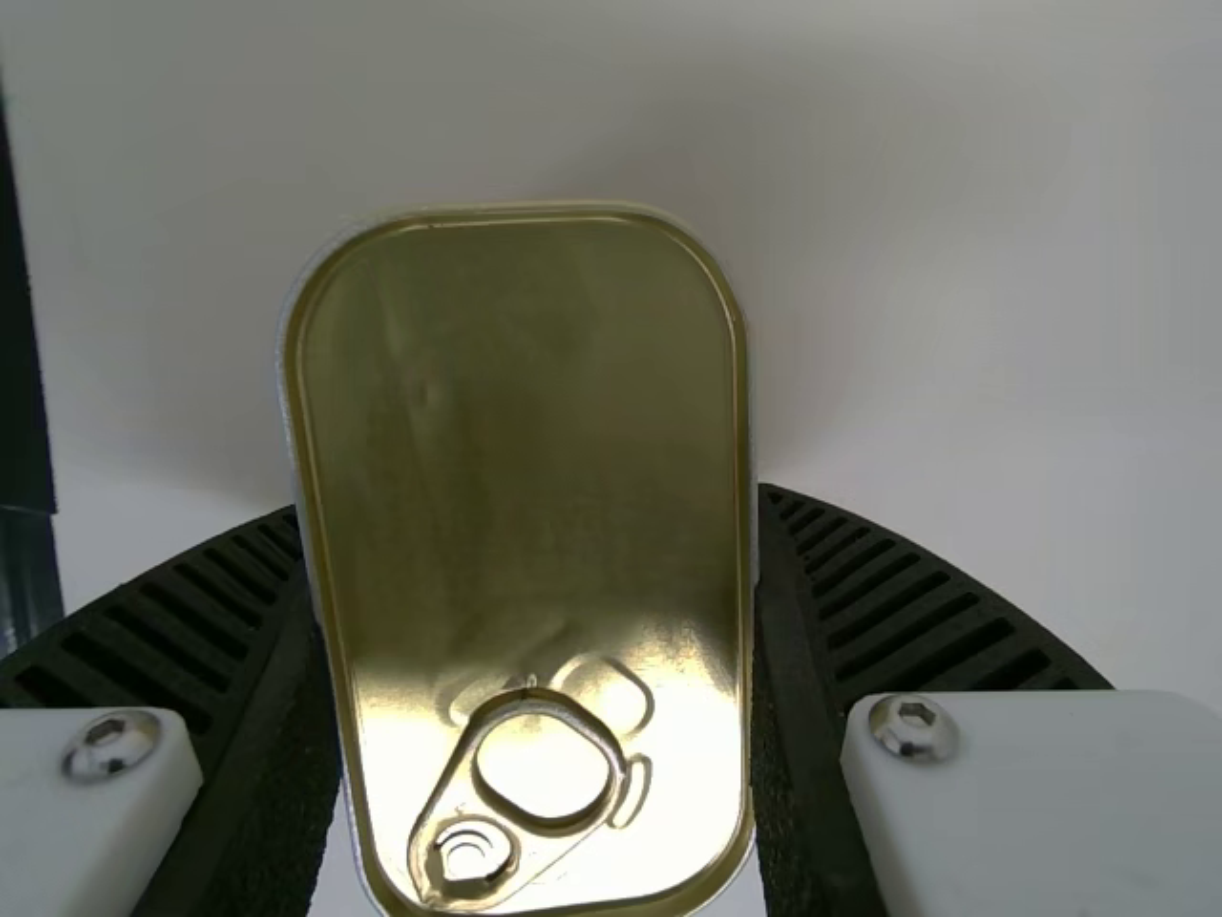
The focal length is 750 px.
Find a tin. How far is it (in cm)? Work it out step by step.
Location: (518, 423)
Edge pixels: (310, 575), (747, 555)
Size in pixels = sqrt((747 - 310)**2 + (575 - 555)**2) = 437 px
Physical size ~ 5.2 cm
Distance = focal length * physical size / size in pixels = 750 * 5.2 / 437 = 8.9 cm
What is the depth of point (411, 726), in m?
0.090
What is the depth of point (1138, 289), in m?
0.149
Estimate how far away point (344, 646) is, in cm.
8.8
